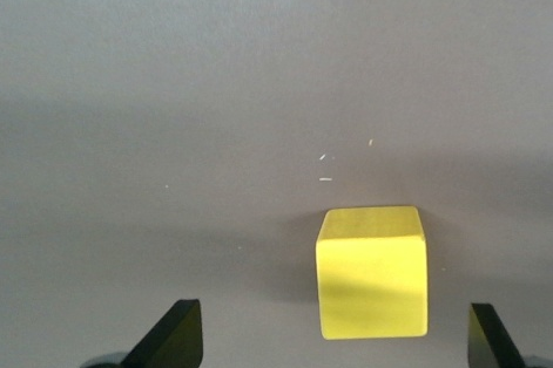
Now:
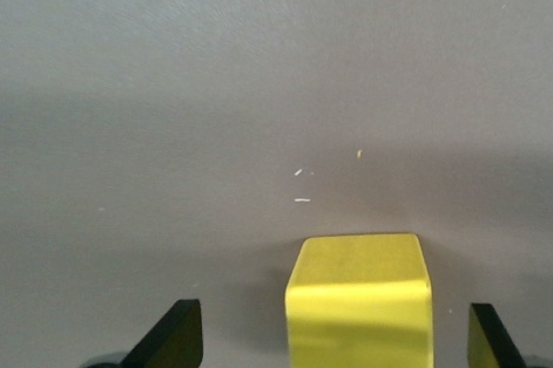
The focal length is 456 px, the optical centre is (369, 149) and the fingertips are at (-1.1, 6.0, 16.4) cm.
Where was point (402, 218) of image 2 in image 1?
[405, 194]
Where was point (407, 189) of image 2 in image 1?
[409, 171]
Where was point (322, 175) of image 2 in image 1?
[341, 159]
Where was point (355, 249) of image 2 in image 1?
[367, 216]
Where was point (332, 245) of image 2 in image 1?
[350, 214]
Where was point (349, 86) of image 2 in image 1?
[362, 89]
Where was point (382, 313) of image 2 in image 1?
[388, 260]
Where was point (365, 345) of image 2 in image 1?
[375, 288]
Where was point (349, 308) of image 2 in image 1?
[363, 255]
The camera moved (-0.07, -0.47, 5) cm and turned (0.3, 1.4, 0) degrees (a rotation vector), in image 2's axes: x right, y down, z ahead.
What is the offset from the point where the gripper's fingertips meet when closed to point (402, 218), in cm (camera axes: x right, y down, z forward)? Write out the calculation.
Same point in image 1: (405, 194)
Lens distortion: small
Without the rotation = (405, 194) rotated by (-0.3, -1.4, 0) degrees = (394, 196)
Shift in y = 196 - 218 = -22 px
Pixels from centre = 196 - 149 = 47 px
Depth = (focal length * move down - pixels from centre * move ahead) / shift = (456 * (-0.47) - 47 * 5) / (-22) = (-214.32 - 235) / (-22) = -449.32 / (-22) = 20.4 cm
Right of the camera = (x - centre x) * depth / focal length = (402 - 369) * 20.4 / 456 = 1.5 cm
Down from the camera = (y - centre y) * depth / focal length = (218 - 149) * 20.4 / 456 = 3.1 cm
Offset = (right, down, depth) - fingertips = (1.5, 3.1, 20.4) - (-1.1, 6.0, 16.4) = (2.6, -2.9, 4.0) cm
Would the fingertips close on that exact spot? no
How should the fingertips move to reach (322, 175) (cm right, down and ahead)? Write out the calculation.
Same point in image 1: (341, 159)
Lens distortion: small
Without the rotation = (341, 159) rotated by (-0.3, -1.4, 0) degrees = (330, 161)
Shift in y = 161 - 175 = -14 px
Pixels from centre = 161 - 149 = 12 px
Depth = (focal length * move down - pixels from centre * move ahead) / shift = (456 * (-0.47) - 12 * 5) / (-14) = (-214.32 - 60) / (-14) = -274.32 / (-14) = 19.6 cm
Right of the camera = (x - centre x) * depth / focal length = (322 - 369) * 19.6 / 456 = -2.0 cm
Down from the camera = (y - centre y) * depth / focal length = (175 - 149) * 19.6 / 456 = 1.1 cm
Offset = (right, down, depth) - fingertips = (-2.0, 1.1, 19.6) - (-1.1, 6.0, 16.4) = (-0.9, -4.9, 3.2) cm
Would the fingertips close on that exact spot? no
